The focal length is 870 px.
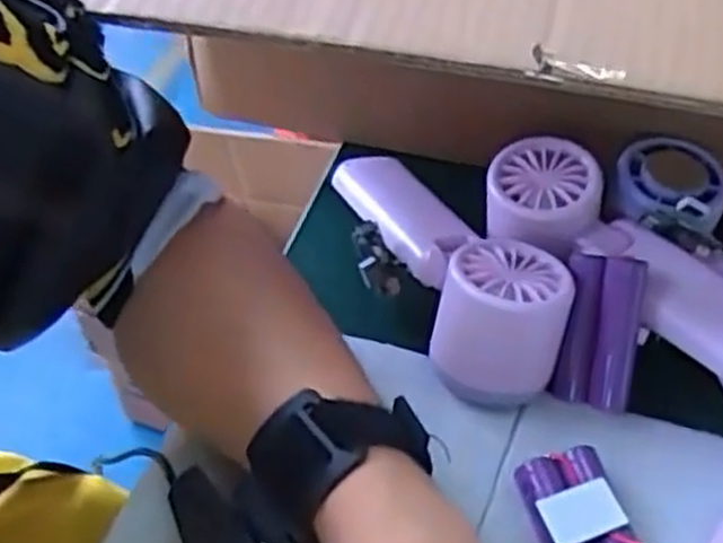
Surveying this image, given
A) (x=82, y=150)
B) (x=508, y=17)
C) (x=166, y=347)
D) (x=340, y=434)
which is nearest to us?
(x=340, y=434)

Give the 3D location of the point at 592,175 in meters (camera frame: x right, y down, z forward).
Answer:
(0.109, -0.046, 0.405)

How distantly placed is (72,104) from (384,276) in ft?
0.531

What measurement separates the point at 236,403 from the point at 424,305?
116 mm

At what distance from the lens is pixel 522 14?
39.4 cm

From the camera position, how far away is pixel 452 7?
0.407 meters

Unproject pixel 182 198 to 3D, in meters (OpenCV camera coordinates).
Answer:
(-0.075, -0.031, 0.381)

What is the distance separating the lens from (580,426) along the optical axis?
37.4 centimetres

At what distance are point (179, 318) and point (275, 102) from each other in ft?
0.581

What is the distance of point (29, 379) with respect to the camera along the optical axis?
124.3 cm

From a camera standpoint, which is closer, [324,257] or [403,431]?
[403,431]

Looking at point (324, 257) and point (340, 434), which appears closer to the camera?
point (340, 434)

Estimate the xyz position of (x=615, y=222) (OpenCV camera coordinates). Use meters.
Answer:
(0.120, -0.023, 0.405)

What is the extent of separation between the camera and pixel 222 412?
0.337m

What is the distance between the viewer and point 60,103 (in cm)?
31.0

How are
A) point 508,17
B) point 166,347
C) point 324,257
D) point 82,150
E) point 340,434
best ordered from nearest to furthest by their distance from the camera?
point 340,434
point 82,150
point 166,347
point 508,17
point 324,257

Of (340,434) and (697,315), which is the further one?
(697,315)

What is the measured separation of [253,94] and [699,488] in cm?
30.7

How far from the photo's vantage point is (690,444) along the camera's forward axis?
0.370 m

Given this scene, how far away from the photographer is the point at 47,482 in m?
0.504

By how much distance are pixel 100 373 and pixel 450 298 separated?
0.980 m

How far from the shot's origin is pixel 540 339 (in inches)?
14.09

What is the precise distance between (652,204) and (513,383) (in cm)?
11.3
